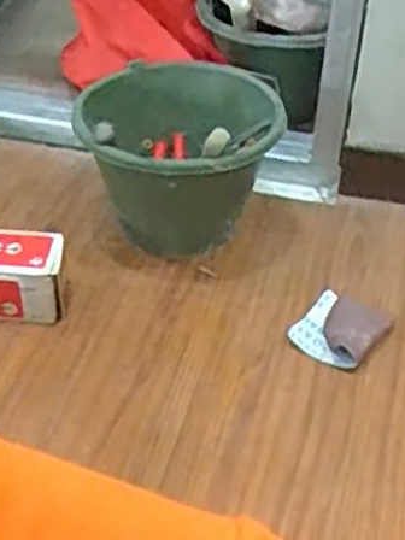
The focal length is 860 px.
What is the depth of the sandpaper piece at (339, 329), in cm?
97.8
